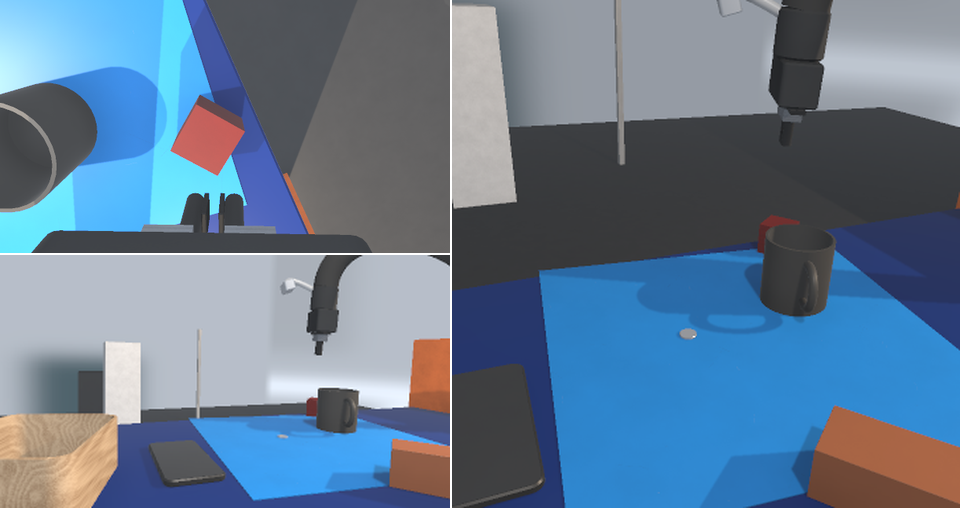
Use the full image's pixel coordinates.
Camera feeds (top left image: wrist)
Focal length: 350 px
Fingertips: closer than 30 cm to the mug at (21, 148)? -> yes
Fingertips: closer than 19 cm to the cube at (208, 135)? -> yes
